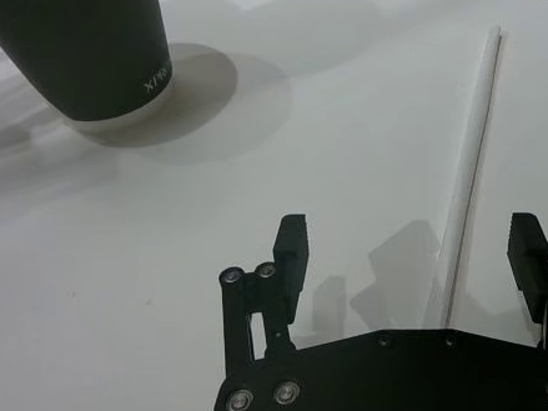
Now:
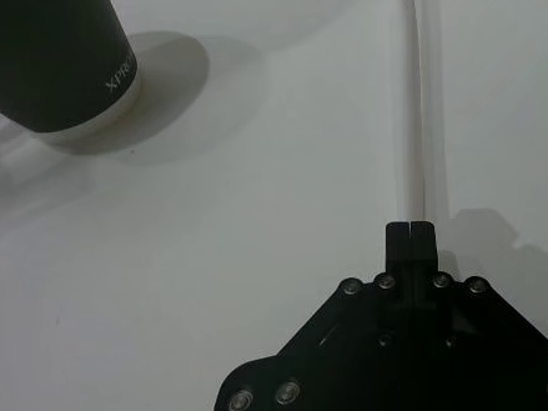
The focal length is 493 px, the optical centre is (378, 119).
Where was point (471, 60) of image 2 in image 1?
[478, 108]
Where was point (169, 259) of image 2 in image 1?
[182, 251]
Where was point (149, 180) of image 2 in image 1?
[170, 177]
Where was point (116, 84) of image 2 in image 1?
[153, 85]
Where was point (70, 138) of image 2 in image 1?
[103, 129]
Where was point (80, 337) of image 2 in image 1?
[92, 312]
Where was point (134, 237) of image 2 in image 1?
[151, 227]
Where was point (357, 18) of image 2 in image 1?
[378, 57]
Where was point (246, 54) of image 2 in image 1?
[272, 75]
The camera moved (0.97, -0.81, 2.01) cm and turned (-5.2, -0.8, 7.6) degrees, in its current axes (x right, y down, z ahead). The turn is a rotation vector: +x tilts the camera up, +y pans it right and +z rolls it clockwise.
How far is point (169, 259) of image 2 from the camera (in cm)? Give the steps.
Match in image 1: (182, 251)
Lens distortion: small
Without the rotation = (182, 251) rotated by (5.2, 0.8, -7.6) degrees = (210, 227)
Disparity in x = 210 - 169 = 41 px
Pixels from centre = 210 - 378 = -168 px
Depth = (focal length * move right - pixels from centre * move ahead) / disparity = (493 * 0.97 - (-168) * 2.01) / 41 = (478.21 - (-337.68)) / 41 = 815.89 / 41 = 19.9 cm
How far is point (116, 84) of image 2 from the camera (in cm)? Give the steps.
Match in image 1: (153, 85)
Lens distortion: small
Without the rotation = (153, 85) rotated by (5.2, 0.8, -7.6) degrees = (154, 70)
Disparity in x = 154 - 116 = 38 px
Pixels from centre = 154 - 378 = -224 px
Depth = (focal length * move right - pixels from centre * move ahead) / disparity = (493 * 0.97 - (-224) * 2.01) / 38 = (478.21 - (-450.24)) / 38 = 928.45 / 38 = 24.4 cm
